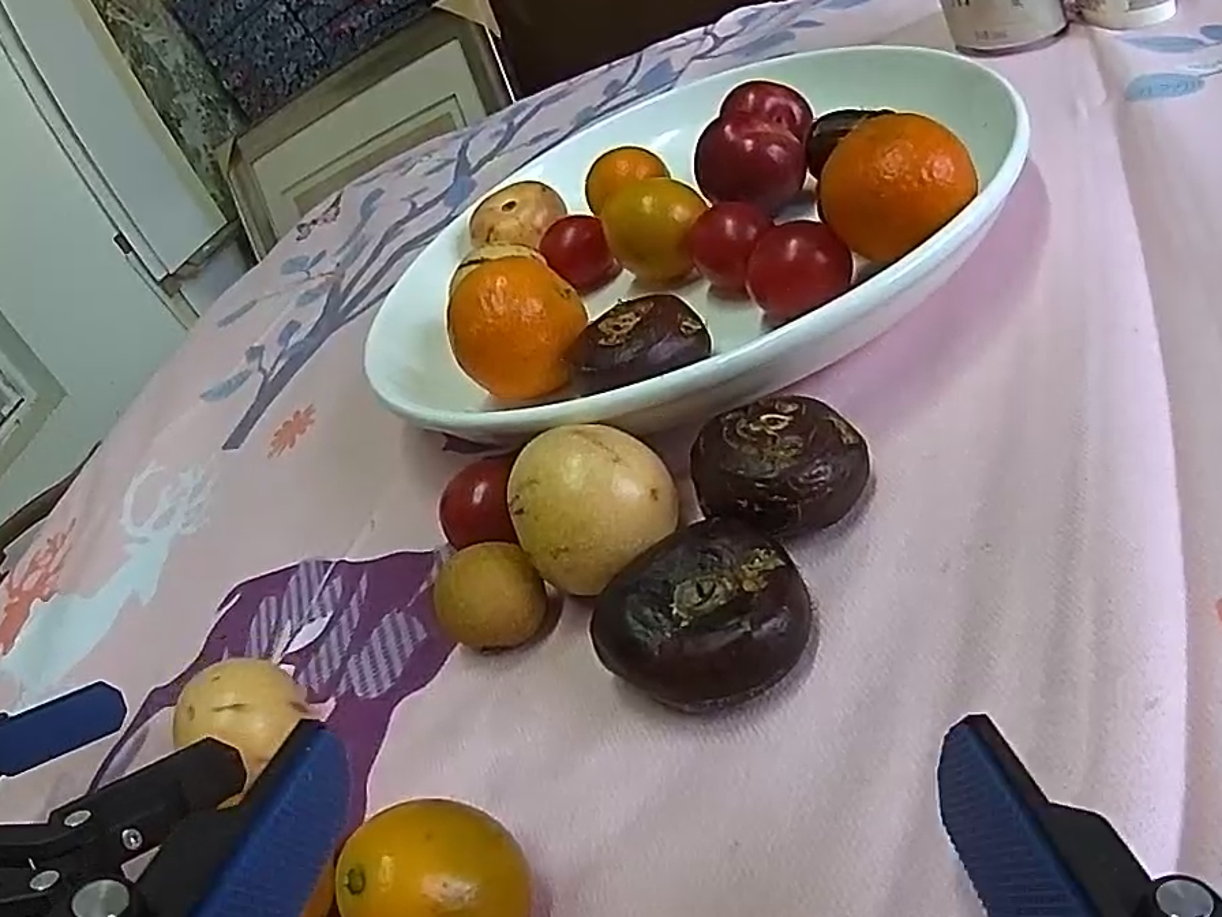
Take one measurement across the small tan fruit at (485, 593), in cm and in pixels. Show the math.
Real size ~ 2.9 cm
Edges: (456, 552), (523, 646)
Size in pixels = sqrt((523 - 456)**2 + (646 - 552)**2) = 115 px
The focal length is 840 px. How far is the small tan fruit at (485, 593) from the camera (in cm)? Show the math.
Depth = focal length * real size / size in pixels = 840 * 2.9 / 115 = 21.2 cm
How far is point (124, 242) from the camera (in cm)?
128.8
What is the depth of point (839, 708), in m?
0.161
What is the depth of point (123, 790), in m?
0.161
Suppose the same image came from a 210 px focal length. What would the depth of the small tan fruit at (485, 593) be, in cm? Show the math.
Depth = focal length * real size / size in pixels = 210 * 2.9 / 115 = 5.3 cm
